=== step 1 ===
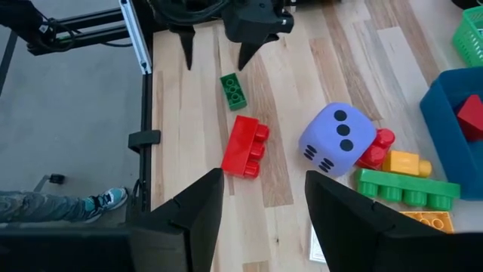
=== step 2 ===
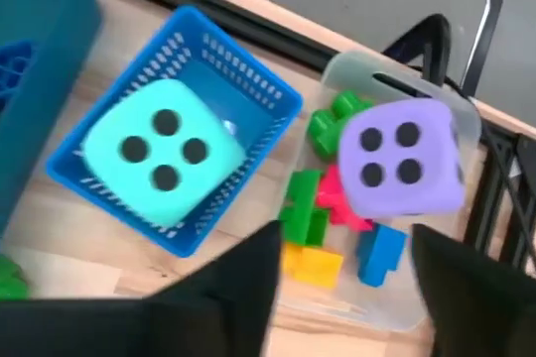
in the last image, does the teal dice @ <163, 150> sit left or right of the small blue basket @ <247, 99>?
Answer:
Left.
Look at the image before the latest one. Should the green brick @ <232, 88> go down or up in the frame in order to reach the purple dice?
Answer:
Down.
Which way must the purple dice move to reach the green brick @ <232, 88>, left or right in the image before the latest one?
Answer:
Left.
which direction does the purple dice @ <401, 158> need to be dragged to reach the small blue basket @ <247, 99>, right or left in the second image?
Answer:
Left.
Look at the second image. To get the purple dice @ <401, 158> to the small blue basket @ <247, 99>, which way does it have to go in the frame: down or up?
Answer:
Up.
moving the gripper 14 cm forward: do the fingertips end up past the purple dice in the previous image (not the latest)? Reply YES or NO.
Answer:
NO.
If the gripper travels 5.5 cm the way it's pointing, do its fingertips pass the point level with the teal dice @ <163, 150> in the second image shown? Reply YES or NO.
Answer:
NO.
